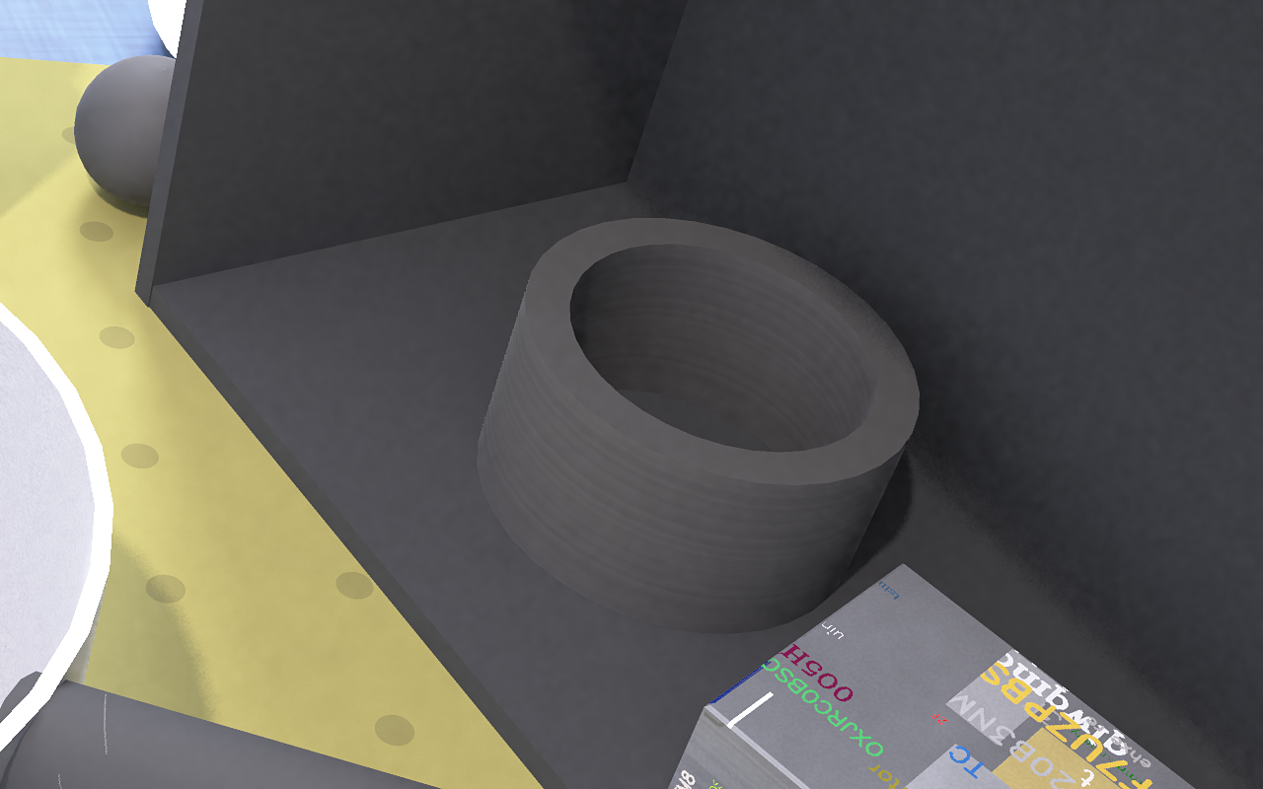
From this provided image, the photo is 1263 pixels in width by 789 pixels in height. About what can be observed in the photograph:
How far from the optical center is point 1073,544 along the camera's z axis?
1.810 feet

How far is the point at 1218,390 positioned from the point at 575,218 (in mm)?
200

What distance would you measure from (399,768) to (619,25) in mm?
231

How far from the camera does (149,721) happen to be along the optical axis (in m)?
0.328

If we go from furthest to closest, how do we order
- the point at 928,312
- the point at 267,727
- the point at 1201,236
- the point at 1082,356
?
the point at 928,312, the point at 1082,356, the point at 1201,236, the point at 267,727

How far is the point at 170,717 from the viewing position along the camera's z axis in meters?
0.331

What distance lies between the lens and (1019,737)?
47.2 centimetres

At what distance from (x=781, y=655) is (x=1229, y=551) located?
0.119 m

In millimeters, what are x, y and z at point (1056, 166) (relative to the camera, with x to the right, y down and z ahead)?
(102, -55, 529)

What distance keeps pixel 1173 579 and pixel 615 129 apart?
0.681 ft

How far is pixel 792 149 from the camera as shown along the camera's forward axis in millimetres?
595

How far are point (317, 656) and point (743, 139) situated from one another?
207 millimetres

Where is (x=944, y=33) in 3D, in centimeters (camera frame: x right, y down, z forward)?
(7.8, -9.0, 54.5)

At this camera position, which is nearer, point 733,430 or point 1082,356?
point 1082,356

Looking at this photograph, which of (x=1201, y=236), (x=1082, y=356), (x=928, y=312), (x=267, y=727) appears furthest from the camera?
(x=928, y=312)

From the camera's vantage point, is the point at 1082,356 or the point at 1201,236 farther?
the point at 1082,356

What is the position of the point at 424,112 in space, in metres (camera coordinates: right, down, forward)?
(-0.054, -0.074, 0.574)

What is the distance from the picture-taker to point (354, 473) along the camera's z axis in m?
0.520

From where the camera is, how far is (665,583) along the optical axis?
50.1cm

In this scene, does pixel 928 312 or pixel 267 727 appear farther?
pixel 928 312

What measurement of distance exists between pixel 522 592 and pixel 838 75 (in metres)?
0.168

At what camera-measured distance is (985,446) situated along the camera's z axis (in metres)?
0.567

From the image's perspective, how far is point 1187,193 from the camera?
50.2 centimetres
